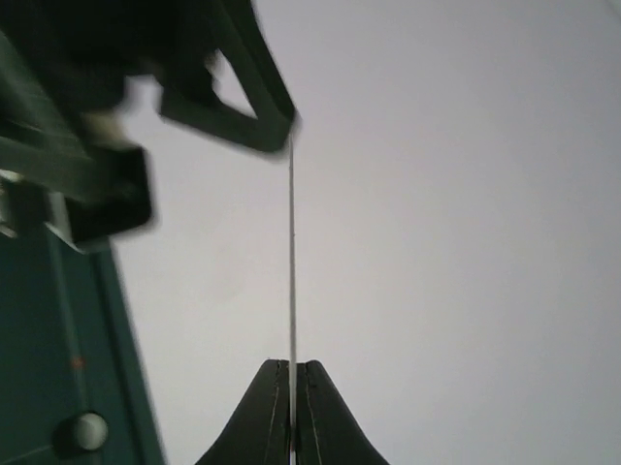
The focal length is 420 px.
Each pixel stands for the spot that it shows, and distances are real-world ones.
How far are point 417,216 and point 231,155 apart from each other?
13.70 inches

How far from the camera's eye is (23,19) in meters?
0.08

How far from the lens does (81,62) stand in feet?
0.46

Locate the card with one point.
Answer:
[292,263]

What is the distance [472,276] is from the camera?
0.61 meters

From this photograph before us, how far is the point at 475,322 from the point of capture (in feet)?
1.96

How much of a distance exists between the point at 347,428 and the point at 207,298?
27.27 inches

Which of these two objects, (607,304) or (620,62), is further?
(620,62)

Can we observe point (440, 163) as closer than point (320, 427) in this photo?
No

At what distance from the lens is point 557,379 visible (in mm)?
554

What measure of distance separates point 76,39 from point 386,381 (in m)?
0.60

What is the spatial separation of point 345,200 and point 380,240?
8.9 centimetres

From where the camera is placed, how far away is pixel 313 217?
707 millimetres

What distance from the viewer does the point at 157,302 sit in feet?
2.49

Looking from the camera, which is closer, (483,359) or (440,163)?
(483,359)

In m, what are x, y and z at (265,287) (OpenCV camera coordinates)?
(-0.075, 0.090, 0.691)

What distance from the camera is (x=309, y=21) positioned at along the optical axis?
0.77 metres

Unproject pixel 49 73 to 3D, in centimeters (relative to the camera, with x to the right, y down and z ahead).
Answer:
(-5.2, -3.2, 8.0)
